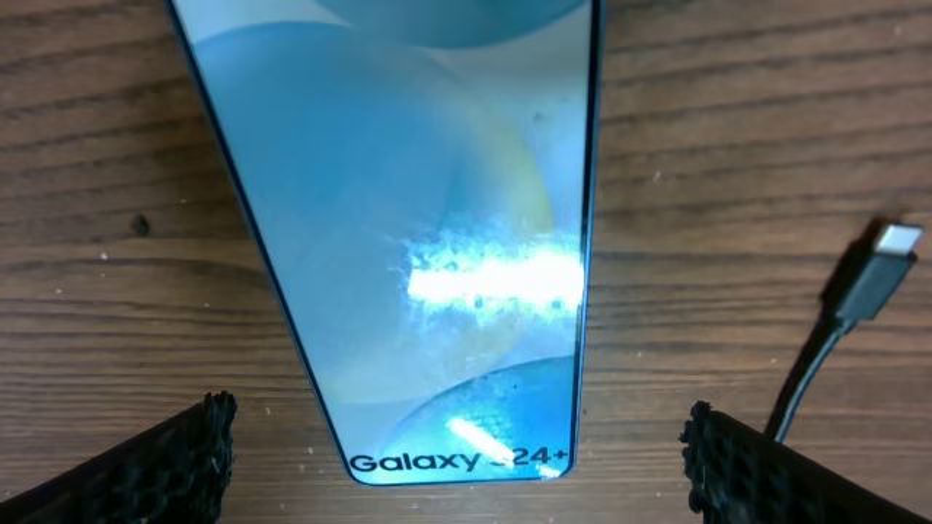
Operator: Tell me the sideways distance I'd have to cover to line up with the phone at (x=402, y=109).
Robot: 11 millimeters left
Operator: How far does the arm still need to advance before the fingertips are even with the phone?
Robot: about 20 millimeters
